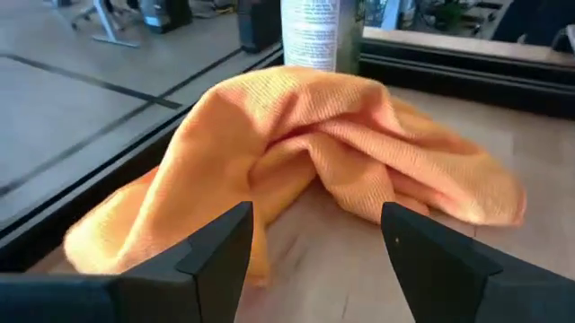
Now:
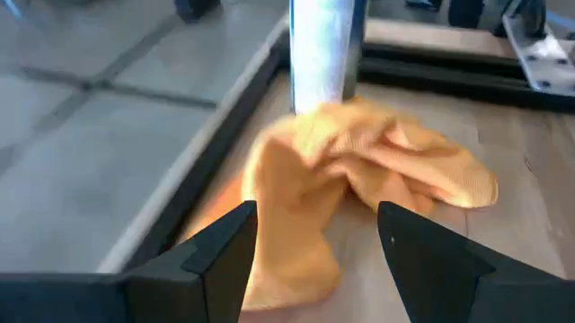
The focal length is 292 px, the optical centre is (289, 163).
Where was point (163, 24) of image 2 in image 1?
[225, 53]
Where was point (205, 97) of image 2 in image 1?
hidden
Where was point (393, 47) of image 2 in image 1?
[418, 48]
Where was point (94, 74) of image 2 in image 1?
[157, 90]
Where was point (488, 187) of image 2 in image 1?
[511, 202]
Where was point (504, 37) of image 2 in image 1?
[566, 50]
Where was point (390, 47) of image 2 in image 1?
[415, 48]
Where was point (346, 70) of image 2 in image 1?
[339, 42]
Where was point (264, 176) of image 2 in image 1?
[196, 132]
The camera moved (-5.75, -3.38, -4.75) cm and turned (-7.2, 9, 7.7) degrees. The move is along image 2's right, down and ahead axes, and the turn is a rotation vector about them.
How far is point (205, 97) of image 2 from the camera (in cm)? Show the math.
Match in image 1: hidden, so can't triangulate
Depth by eye ≈ 156.3 cm
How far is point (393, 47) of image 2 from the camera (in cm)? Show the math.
Match in image 1: (418, 48)
Lens distortion: small
With the camera's turn undone = (418, 48) rotated by (7.2, -9, -7.7) degrees = (354, -3)
Disparity in y = -3 - 47 = -50 px
Pixels from centre = -3 - 163 = -166 px
Depth = (focal length * move down - pixels from centre * move ahead) / disparity = (292 * (-3.38) - (-166) * (-4.75)) / (-50) = (-986.96 - 788.5) / (-50) = -1775.46 / (-50) = 35.5 cm
